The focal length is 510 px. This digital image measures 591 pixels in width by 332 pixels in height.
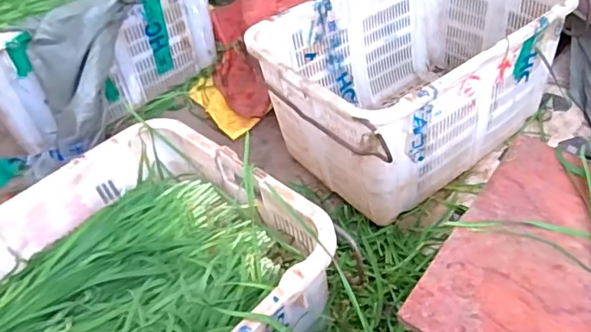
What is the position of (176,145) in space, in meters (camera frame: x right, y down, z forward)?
(-0.206, -0.036, 0.947)

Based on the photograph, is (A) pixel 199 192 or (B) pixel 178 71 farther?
(B) pixel 178 71

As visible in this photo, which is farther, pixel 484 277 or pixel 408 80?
pixel 408 80

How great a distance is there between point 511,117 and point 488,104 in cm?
16.1

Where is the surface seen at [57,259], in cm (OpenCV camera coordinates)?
(-36.1, 14.6, 83.6)

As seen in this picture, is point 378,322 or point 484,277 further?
point 378,322

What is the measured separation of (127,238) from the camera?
817mm

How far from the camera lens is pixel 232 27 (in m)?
1.804

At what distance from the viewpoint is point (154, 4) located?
1431 millimetres

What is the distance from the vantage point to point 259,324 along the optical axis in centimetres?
62.0

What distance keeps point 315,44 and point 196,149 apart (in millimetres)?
560

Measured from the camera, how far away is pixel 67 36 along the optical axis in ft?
4.022

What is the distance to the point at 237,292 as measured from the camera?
0.690 m

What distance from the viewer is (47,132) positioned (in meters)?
1.381

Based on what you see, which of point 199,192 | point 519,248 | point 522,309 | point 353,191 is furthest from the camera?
point 353,191

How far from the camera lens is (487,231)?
0.658 m

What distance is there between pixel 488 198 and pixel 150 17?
1.076 meters

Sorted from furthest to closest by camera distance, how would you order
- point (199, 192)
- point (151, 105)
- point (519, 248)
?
point (151, 105), point (199, 192), point (519, 248)

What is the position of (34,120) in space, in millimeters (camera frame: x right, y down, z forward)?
(-631, -108, 1357)

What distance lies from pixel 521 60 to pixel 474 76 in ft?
0.599

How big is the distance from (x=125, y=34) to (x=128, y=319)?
0.924 meters

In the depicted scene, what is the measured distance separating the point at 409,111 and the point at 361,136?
0.329 feet

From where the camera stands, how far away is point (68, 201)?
907mm
